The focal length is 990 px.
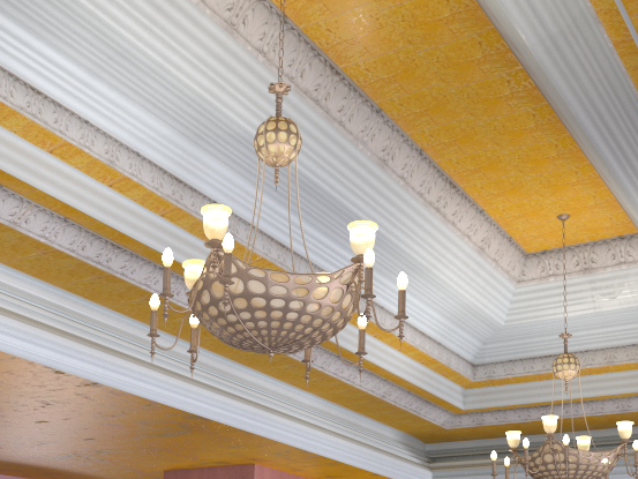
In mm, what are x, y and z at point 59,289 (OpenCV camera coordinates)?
(-1592, 294, 6057)

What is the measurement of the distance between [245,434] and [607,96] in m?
3.56

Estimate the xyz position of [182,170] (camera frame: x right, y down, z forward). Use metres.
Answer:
(-0.77, -0.38, 5.75)

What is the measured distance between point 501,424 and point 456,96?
4159 mm

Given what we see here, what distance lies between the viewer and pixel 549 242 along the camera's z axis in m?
8.34

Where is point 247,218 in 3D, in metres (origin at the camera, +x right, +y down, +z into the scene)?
(-0.45, -0.12, 6.30)

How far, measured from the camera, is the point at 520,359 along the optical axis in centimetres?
905

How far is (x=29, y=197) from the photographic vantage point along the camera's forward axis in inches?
201

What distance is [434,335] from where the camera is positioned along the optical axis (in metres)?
8.52

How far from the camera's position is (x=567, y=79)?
518cm

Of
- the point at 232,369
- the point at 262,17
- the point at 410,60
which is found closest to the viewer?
the point at 262,17

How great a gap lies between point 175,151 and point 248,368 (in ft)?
8.34

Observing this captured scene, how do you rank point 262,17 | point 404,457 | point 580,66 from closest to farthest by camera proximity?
point 580,66, point 262,17, point 404,457

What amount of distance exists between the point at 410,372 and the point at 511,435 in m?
1.29

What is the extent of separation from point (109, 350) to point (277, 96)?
2.36m

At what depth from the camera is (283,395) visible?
815cm

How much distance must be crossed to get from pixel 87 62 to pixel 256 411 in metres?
3.15

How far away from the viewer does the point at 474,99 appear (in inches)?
249

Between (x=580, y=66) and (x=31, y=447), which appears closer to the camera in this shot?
(x=580, y=66)

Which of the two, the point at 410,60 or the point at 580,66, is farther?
the point at 410,60

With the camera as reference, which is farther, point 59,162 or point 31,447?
point 31,447

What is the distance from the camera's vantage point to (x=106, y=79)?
16.7 ft

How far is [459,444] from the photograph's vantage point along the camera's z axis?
1025 cm
